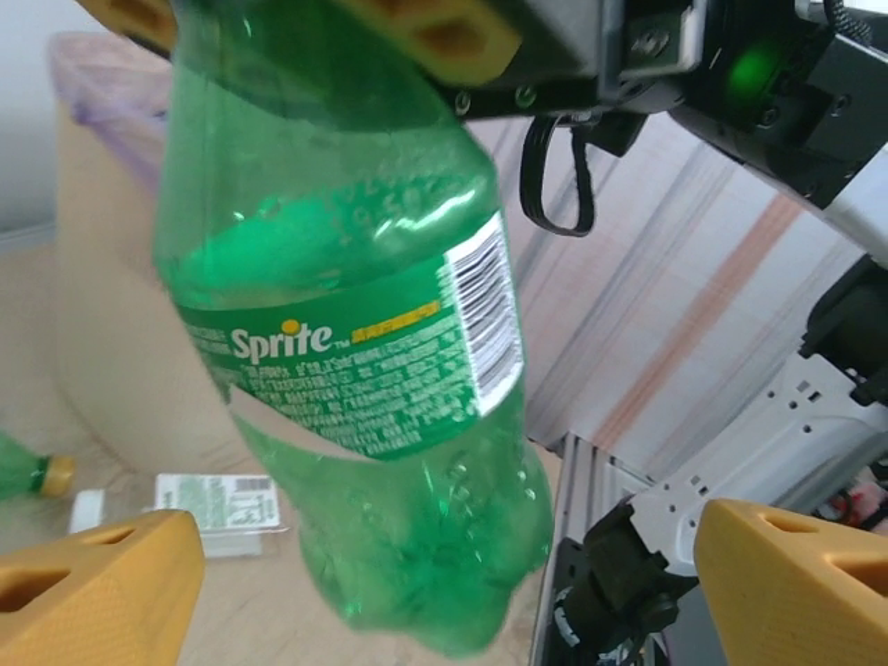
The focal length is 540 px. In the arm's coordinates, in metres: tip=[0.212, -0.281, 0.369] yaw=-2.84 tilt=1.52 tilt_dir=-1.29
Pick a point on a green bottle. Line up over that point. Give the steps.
Green bottle: pixel (330, 260)
Going straight down, the gripper lands at: (386, 617)
Offset right in the picture ≈ -0.033 m
Offset up in the picture ≈ 0.003 m
Picture right, in the arm's axes = (cos(yaw), sin(yaw)) = (cos(-2.84), sin(-2.84)) = (-0.955, -0.297)
Picture up, in the arm's axes = (-sin(yaw), cos(yaw)) = (0.297, -0.955)
Move = offset right × picture right + offset up × picture up = -0.033 × (-0.955, -0.297) + 0.003 × (0.297, -0.955) = (0.032, 0.007) m
Goal = tip + move = (0.212, -0.281) + (0.032, 0.007) = (0.244, -0.274) m
Distance to move = √(0.032² + 0.007²) = 0.033 m
Lined up to begin with (within 0.02 m)? 0.033 ≥ 0.02, so no
